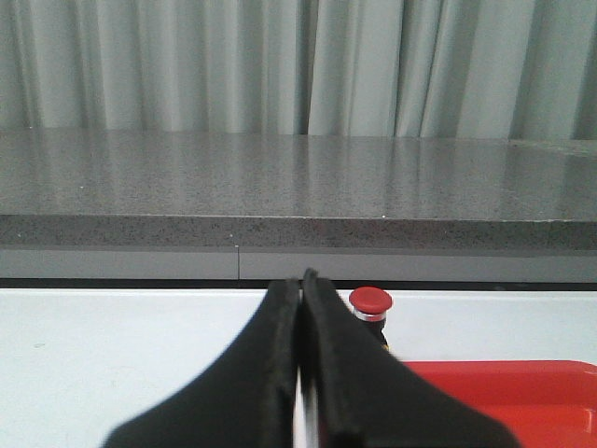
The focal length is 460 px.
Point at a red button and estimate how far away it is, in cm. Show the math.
Pixel: (369, 299)
Edge pixels: (350, 300), (392, 300)
Span in the image = 392 − 350 = 42 px
Real span ≈ 3.7 cm
Distance = focal length × real span ÷ span in the image = 460 × 3.7 ÷ 42 = 40.5 cm
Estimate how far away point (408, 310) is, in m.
0.54
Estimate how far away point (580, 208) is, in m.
0.61
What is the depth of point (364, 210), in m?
0.57
